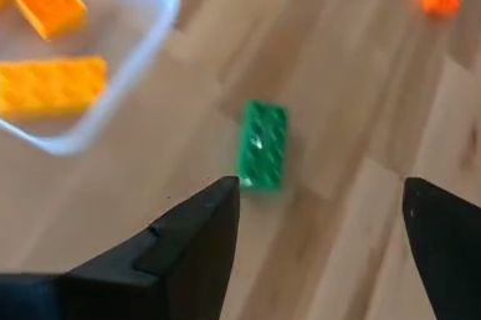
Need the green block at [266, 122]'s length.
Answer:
Roughly 65 millimetres
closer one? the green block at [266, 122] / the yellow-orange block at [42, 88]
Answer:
The yellow-orange block
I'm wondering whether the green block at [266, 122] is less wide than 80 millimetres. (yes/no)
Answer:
Yes
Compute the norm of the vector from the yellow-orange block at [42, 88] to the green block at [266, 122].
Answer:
Roughly 145 millimetres
